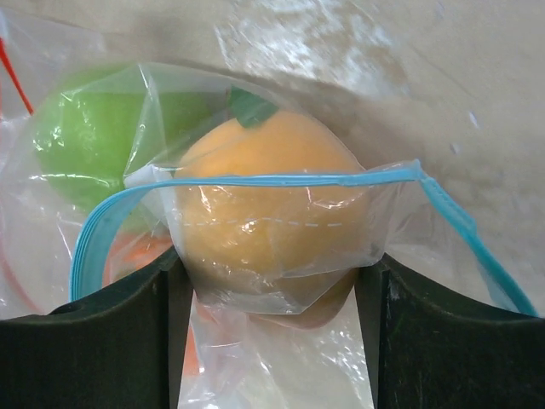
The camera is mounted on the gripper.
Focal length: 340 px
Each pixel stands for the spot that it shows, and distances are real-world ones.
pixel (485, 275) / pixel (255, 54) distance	150 millimeters
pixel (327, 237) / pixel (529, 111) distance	93 millimeters
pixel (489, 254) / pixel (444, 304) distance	86 millimeters
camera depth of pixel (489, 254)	143 millimeters
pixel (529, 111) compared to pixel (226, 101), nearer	pixel (529, 111)
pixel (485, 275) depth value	149 millimeters
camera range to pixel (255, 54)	164 millimeters
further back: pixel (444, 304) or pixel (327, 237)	pixel (327, 237)
